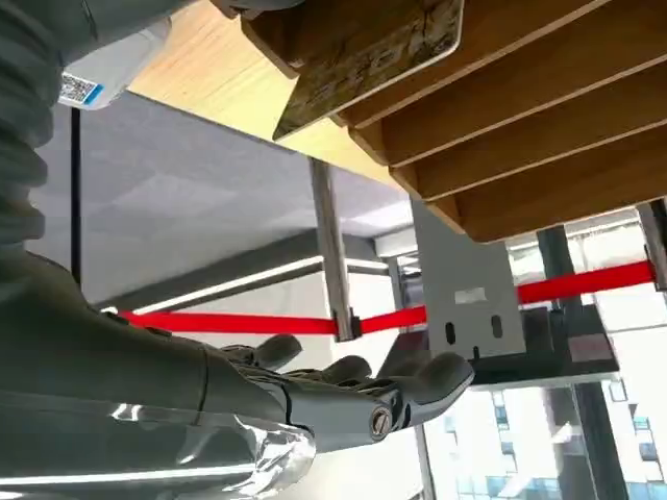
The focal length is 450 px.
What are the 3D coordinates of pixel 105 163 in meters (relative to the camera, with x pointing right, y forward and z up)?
(-1.027, 2.062, 0.393)

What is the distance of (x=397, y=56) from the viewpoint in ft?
0.360

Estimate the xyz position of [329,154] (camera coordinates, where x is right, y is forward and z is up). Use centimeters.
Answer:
(-0.3, 43.2, 9.1)

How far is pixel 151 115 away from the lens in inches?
68.66

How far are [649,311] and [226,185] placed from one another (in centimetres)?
326.9

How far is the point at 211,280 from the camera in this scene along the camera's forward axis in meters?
3.971

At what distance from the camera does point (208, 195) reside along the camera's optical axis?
100.30 inches

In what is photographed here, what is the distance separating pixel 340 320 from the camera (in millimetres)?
1431

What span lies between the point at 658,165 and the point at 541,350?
838 millimetres

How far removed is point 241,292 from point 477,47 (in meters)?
3.736

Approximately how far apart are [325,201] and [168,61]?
1.260m

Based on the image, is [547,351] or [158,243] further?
[158,243]

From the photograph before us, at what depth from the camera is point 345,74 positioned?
124mm

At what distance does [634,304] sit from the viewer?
3456 mm

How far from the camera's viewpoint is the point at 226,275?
12.722ft

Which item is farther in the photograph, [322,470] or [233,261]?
[233,261]

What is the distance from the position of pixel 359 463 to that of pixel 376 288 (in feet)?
4.685

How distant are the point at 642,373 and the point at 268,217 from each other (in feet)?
9.325

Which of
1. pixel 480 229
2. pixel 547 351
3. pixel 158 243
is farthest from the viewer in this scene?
pixel 158 243

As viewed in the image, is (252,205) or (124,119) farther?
(252,205)

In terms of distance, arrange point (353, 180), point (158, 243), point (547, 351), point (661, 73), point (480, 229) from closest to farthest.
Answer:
point (661, 73) → point (480, 229) → point (547, 351) → point (353, 180) → point (158, 243)

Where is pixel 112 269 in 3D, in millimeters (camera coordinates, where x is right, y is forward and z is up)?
(-1799, 3711, -157)

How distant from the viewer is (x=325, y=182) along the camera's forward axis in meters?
1.548
